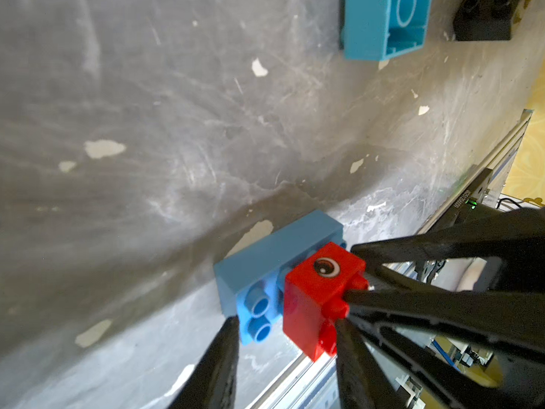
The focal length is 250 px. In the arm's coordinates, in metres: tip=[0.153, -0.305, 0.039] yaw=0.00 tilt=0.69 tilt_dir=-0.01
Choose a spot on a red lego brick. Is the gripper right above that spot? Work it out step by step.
Red lego brick: at (318, 302)
Spot straight below the gripper: (266, 312)
Error right in the picture ≈ 0.013 m
Error up in the picture ≈ 0.010 m
Picture right, in the arm's axes = (cos(yaw), sin(yaw)) = (cos(0.00), sin(0.00)) = (1.000, 0.000)
Picture up, in the arm's axes = (-sin(yaw), cos(yaw)) = (0.000, 1.000)
Move = error right × picture right + error up × picture up = 0.013 × (1.000, 0.000) + 0.010 × (0.000, 1.000) = (0.013, 0.010) m
Target = tip + move = (0.153, -0.305) + (0.013, 0.010) = (0.166, -0.295) m
Distance to move = √(0.013² + 0.010²) = 0.016 m
Lined up (within 0.02 m)? 0.016 < 0.02, so yes
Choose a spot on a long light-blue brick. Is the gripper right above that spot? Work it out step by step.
Long light-blue brick: at (271, 259)
Spot straight below the gripper: (266, 312)
Error right in the picture ≈ 0.011 m
Error up in the picture ≈ 0.013 m
Picture right, in the arm's axes = (cos(yaw), sin(yaw)) = (cos(0.00), sin(0.00)) = (1.000, 0.000)
Picture up, in the arm's axes = (-sin(yaw), cos(yaw)) = (0.000, 1.000)
Move = error right × picture right + error up × picture up = 0.011 × (1.000, 0.000) + 0.013 × (0.000, 1.000) = (0.011, 0.013) m
Target = tip + move = (0.153, -0.305) + (0.011, 0.013) = (0.164, -0.292) m
Distance to move = √(0.011² + 0.013²) = 0.017 m
Lined up (within 0.02 m)? 0.017 < 0.02, so yes
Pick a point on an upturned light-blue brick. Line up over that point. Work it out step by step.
Upturned light-blue brick: at (384, 14)
Spot straight below the gripper: (266, 312)
Error right in the picture ≈ 0.058 m
Error up in the picture ≈ 0.099 m
Picture right, in the arm's axes = (cos(yaw), sin(yaw)) = (cos(0.00), sin(0.00)) = (1.000, 0.000)
Picture up, in the arm's axes = (-sin(yaw), cos(yaw)) = (0.000, 1.000)
Move = error right × picture right + error up × picture up = 0.058 × (1.000, 0.000) + 0.099 × (0.000, 1.000) = (0.058, 0.099) m
Target = tip + move = (0.153, -0.305) + (0.058, 0.099) = (0.211, -0.206) m
Distance to move = √(0.058² + 0.099²) = 0.115 m
Lined up before moving (within 0.02 m)? 0.115 ≥ 0.02, so no
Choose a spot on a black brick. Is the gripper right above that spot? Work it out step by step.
Black brick: at (485, 6)
Spot straight below the gripper: (266, 312)
Error right in the picture ≈ 0.184 m
Error up in the picture ≈ 0.112 m
Picture right, in the arm's axes = (cos(yaw), sin(yaw)) = (cos(0.00), sin(0.00)) = (1.000, 0.000)
Picture up, in the arm's axes = (-sin(yaw), cos(yaw)) = (0.000, 1.000)
Move = error right × picture right + error up × picture up = 0.184 × (1.000, 0.000) + 0.112 × (0.000, 1.000) = (0.184, 0.112) m
Target = tip + move = (0.153, -0.305) + (0.184, 0.112) = (0.337, -0.193) m
Distance to move = √(0.184² + 0.112²) = 0.215 m
Lined up (within 0.02 m)? 0.215 ≥ 0.02, so no
